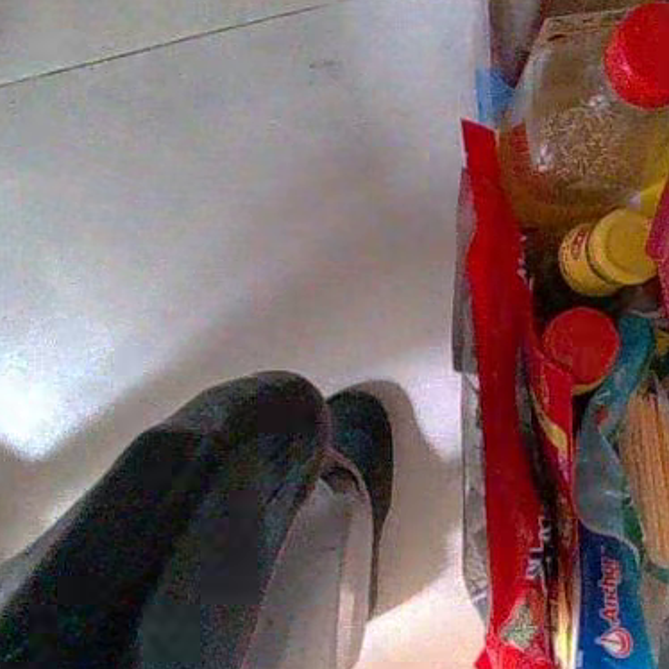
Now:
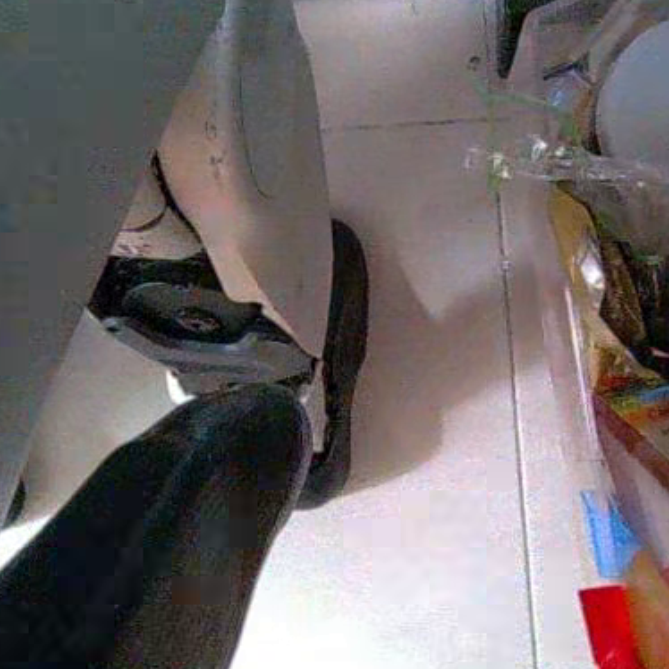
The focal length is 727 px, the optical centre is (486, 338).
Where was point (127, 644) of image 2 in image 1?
on the gripper
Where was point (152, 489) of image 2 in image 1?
on the gripper
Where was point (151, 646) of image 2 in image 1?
on the gripper
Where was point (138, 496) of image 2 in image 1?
on the gripper
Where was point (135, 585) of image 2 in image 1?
on the gripper
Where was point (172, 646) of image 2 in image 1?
on the gripper
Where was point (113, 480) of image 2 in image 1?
on the gripper
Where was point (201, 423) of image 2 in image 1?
on the gripper
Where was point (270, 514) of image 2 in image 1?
on the gripper
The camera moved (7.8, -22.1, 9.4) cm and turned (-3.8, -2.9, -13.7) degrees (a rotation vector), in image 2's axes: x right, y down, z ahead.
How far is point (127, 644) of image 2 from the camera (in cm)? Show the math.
Same point in image 1: it moves with the camera, so can't triangulate
Estimated depth ≈ 5.9 cm
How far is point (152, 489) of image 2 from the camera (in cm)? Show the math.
Same point in image 1: it moves with the camera, so can't triangulate
Estimated depth ≈ 6.9 cm
